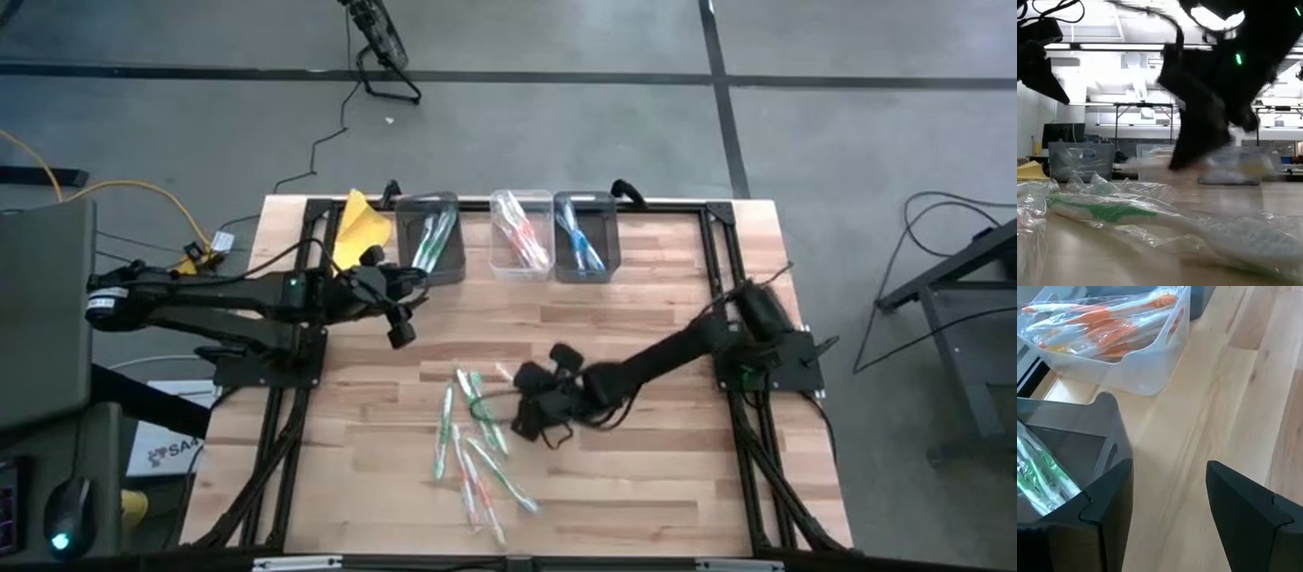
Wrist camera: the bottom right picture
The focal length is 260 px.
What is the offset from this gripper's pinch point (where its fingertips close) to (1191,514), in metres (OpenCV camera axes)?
(0.024, 0.059, 0.129)

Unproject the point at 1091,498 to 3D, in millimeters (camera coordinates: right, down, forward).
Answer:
(-19, 19, 71)

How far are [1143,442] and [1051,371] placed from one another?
0.630ft

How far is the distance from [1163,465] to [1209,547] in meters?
0.09

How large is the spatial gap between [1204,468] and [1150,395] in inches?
4.52

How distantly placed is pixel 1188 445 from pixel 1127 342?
0.16 meters

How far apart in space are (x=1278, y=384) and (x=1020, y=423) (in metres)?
0.30

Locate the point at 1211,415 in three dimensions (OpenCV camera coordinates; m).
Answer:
(0.056, -0.015, 0.288)

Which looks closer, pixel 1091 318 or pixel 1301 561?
pixel 1301 561

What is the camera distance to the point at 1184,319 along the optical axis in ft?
1.01

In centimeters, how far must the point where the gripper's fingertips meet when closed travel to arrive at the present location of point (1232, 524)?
3.5

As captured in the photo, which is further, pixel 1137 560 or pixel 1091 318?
pixel 1091 318

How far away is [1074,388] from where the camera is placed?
1.130ft

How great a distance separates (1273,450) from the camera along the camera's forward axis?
0.26m

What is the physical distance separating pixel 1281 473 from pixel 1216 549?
0.09 m

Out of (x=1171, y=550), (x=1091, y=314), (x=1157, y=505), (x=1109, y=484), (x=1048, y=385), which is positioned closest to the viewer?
(x=1109, y=484)

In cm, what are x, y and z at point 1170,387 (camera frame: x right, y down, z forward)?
(1.3, -5.1, 31.7)

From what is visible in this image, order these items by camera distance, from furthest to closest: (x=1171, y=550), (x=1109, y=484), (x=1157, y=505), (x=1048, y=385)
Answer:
(x=1048, y=385) → (x=1157, y=505) → (x=1171, y=550) → (x=1109, y=484)

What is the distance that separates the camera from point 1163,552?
0.742ft

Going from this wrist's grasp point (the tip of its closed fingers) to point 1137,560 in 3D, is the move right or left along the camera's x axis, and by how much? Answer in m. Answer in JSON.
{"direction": "left", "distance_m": 0.025}

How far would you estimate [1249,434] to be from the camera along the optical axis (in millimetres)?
269

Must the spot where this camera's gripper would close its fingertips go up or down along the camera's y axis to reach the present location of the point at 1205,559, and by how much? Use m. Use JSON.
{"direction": "down", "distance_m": 0.091}

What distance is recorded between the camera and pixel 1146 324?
0.31 metres

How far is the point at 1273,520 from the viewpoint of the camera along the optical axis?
62 mm

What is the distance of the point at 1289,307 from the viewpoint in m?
0.35

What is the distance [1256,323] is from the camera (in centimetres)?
34.7

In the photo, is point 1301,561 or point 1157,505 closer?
point 1301,561
